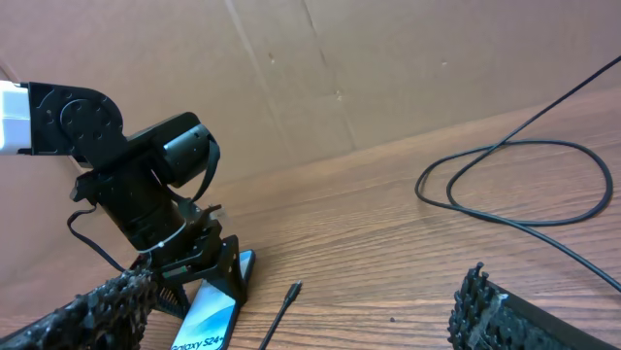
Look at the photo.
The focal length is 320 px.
[request] What's the z-distance of the spot at pixel x=487, y=233 from the camera?
[reply] The camera's distance to the spot at pixel x=487, y=233 comes out to 0.328 m.
[request] Tell me the distance between the camera and the spot at pixel x=310, y=212.
[reply] The spot at pixel x=310, y=212 sits 0.506 m from the camera.
[request] Let me know the depth of the spot at pixel x=30, y=160.
[reply] The spot at pixel x=30, y=160 appears at a camera distance of 0.881 m.
[request] How far is the spot at pixel x=348, y=333 from the spot at pixel x=266, y=52?
[reply] The real-world distance between the spot at pixel x=348, y=333 and the spot at pixel x=266, y=52 is approximately 0.507 m.
[request] Which lies at the greater depth: the spot at pixel x=348, y=333 or the spot at pixel x=266, y=52?
[reply] Of the spot at pixel x=348, y=333 and the spot at pixel x=266, y=52, the one farther from the camera is the spot at pixel x=266, y=52.
[request] closer one? the spot at pixel x=301, y=257 / the spot at pixel x=405, y=106
[reply] Between the spot at pixel x=301, y=257 and the spot at pixel x=405, y=106, the one that comes first in depth is the spot at pixel x=301, y=257.
